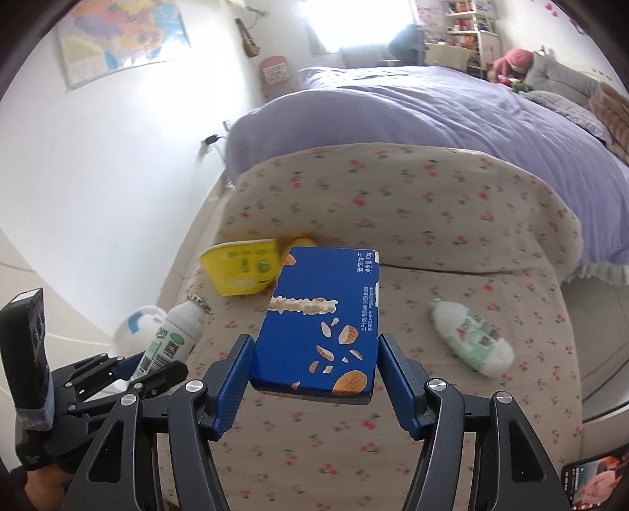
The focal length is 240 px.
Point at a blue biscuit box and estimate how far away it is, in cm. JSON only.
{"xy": [317, 341], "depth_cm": 11.0}
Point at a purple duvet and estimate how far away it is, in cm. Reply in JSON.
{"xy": [440, 107], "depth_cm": 32.2}
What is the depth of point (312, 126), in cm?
24.0
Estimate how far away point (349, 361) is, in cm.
10.2
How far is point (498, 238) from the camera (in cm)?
23.6
